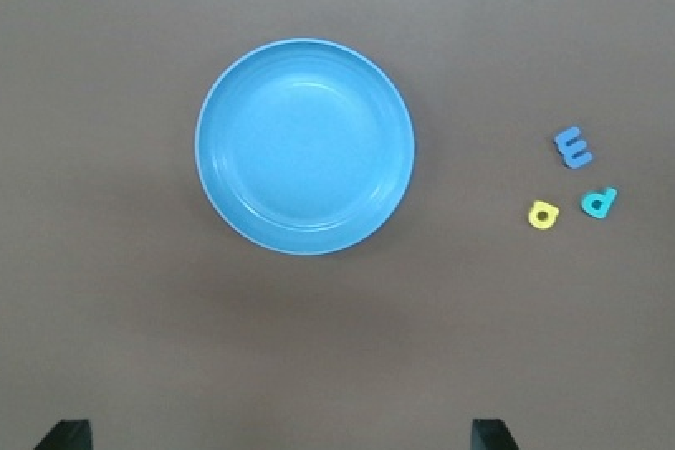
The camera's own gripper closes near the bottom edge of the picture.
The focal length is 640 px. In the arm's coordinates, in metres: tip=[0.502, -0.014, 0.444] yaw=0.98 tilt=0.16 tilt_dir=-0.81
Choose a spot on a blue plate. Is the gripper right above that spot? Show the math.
Blue plate: at (303, 141)
Going straight down, the gripper lands at: (329, 144)
Error right in the image ~ -0.024 m
Error up in the image ~ 0.003 m
Image right, in the arm's axes = (cos(yaw), sin(yaw)) = (cos(0.98), sin(0.98)) = (0.557, 0.830)
Image up, in the arm's axes = (-sin(yaw), cos(yaw)) = (-0.830, 0.557)
Move = error right * image right + error up * image up = -0.024 * (0.557, 0.830) + 0.003 * (-0.830, 0.557) = (-0.016, -0.018) m
Target = tip + move = (0.502, -0.014) + (-0.016, -0.018) = (0.486, -0.032) m
Distance to move = sqrt((-0.016)**2 + (-0.018)**2) = 0.024 m
Lined up (within 0.02 m)? 0.024 >= 0.02, so no
